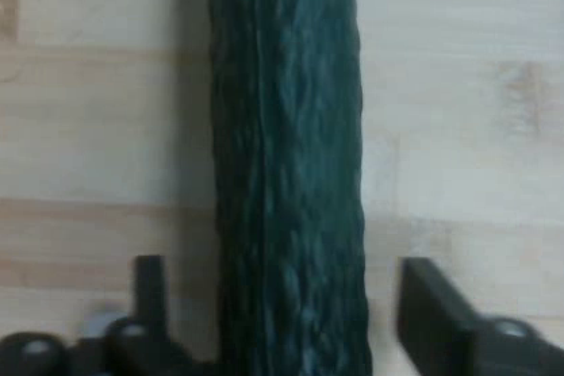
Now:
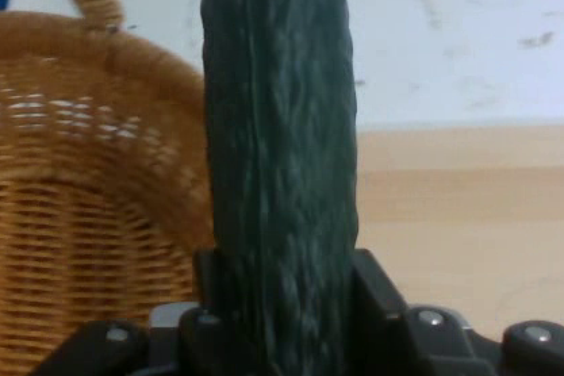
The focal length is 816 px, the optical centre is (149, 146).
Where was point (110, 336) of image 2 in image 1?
on the gripper
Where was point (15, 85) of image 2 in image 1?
out of view
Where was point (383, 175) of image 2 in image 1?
out of view
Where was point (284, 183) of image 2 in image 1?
moved
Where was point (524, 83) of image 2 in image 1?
out of view
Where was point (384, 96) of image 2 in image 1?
out of view
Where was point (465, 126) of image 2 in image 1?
out of view
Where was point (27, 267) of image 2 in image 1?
out of view
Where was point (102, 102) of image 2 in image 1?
out of view
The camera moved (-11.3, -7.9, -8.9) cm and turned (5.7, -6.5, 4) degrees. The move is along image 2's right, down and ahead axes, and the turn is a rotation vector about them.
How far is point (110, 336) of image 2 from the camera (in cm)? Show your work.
Match in image 1: it moves with the camera, so can't triangulate
Estimated depth ≈ 12.9 cm
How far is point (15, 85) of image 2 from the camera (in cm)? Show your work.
Match in image 1: out of view, so can't triangulate
Estimated depth ≈ 34.8 cm
